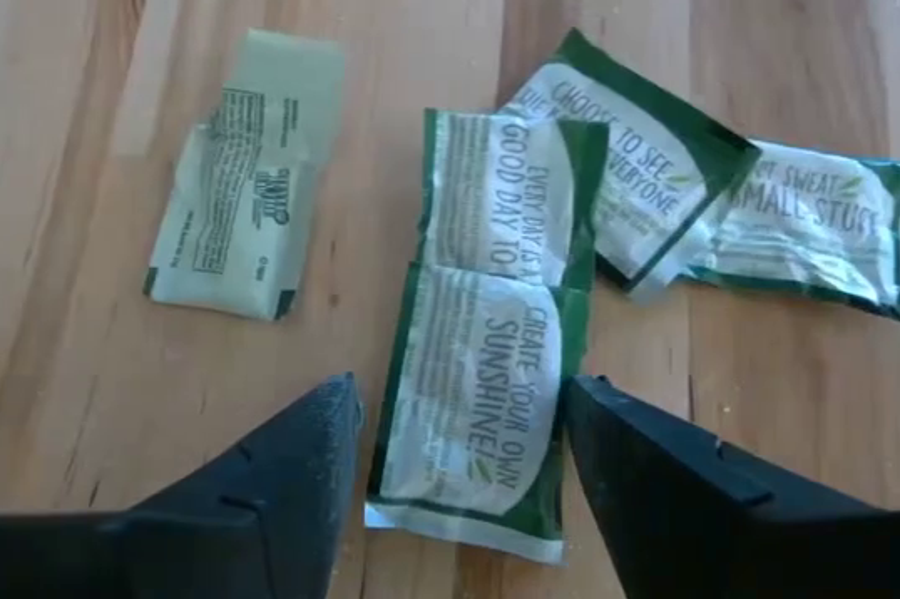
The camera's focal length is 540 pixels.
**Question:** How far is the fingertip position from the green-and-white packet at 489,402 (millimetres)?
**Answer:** Estimated at 5 millimetres.

